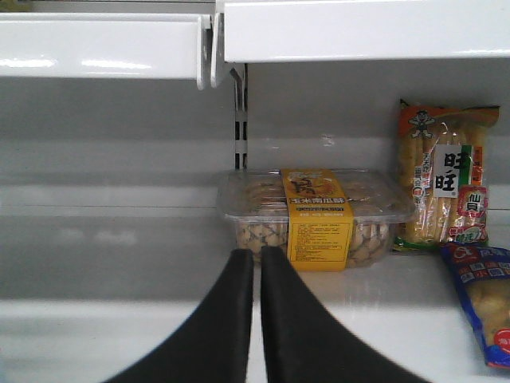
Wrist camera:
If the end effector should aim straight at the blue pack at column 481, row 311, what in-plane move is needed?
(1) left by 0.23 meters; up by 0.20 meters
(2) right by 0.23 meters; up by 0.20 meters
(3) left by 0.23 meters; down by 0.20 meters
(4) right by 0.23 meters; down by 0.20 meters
4
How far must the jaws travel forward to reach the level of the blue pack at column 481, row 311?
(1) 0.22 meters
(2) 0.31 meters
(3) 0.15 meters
1
